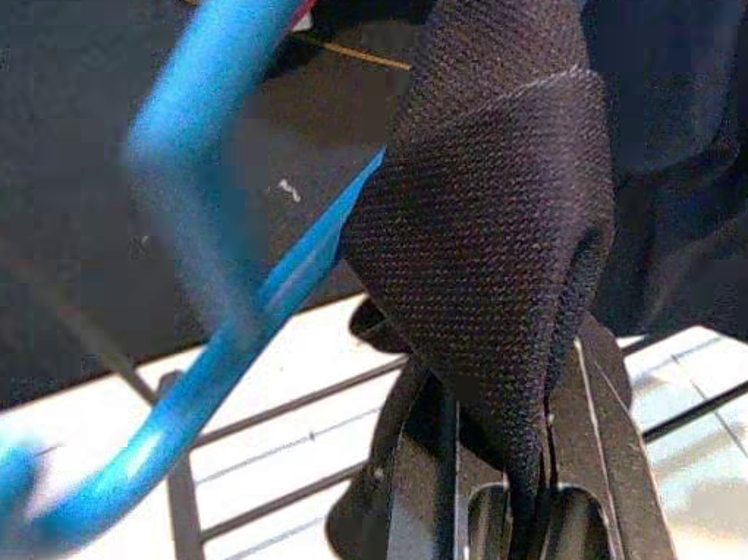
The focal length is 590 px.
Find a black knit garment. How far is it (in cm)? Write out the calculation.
Location: (477, 236)
Endpoints: (369, 182), (606, 253)
Apparent size = √((606 - 369)² + (253 - 182)²) = 247 px
Physical size ≈ 2.9 cm
Depth = focal length × physical size / apparent size = 590 × 2.9 / 247 = 6.9 cm
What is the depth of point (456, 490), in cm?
6.4
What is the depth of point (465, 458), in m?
0.067
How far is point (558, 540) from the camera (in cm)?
6.4
